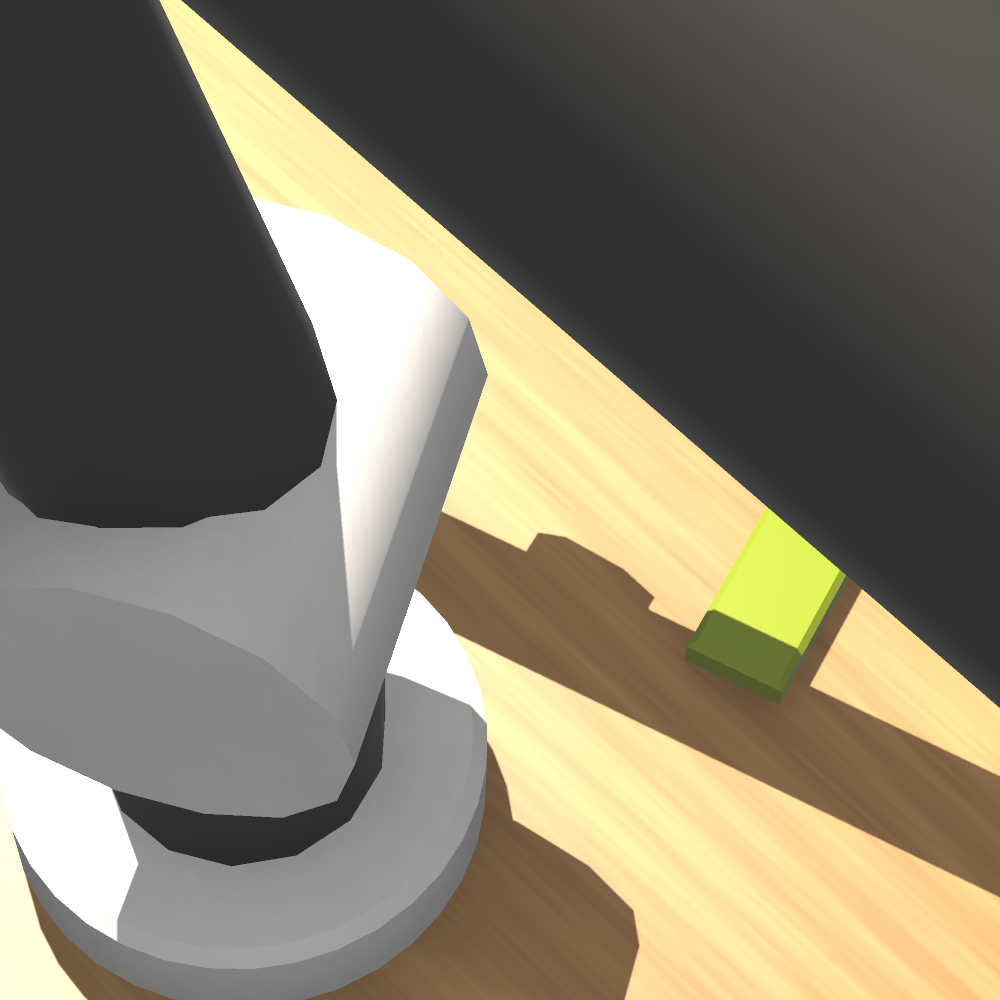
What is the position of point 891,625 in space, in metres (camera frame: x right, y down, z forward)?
(0.113, 0.036, 0.841)

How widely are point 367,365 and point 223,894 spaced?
173 mm

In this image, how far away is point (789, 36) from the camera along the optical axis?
1.031ft

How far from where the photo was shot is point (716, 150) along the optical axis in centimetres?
31.7

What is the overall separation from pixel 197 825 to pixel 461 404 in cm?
13.8

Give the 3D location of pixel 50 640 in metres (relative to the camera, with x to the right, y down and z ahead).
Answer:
(-0.098, 0.031, 0.635)

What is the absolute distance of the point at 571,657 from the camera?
833 mm

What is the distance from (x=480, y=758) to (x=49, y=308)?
258mm

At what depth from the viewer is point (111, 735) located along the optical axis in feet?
2.193

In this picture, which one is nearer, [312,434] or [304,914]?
[312,434]

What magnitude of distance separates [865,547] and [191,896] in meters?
0.447

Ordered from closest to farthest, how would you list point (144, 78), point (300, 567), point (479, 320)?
1. point (144, 78)
2. point (300, 567)
3. point (479, 320)

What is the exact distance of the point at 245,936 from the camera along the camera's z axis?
0.749 m

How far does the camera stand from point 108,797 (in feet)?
2.520

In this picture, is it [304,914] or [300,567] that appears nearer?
[300,567]

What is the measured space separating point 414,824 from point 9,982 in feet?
0.386

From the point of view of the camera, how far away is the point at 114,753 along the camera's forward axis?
0.677m

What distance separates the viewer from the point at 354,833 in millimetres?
764

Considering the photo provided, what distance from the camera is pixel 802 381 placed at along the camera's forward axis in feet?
1.062

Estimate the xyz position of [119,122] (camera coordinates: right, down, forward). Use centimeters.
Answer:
(-7.1, -7.0, 54.1)

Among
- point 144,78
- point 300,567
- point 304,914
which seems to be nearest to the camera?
point 144,78

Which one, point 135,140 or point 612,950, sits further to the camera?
point 612,950

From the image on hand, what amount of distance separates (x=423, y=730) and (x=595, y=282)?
0.457 meters
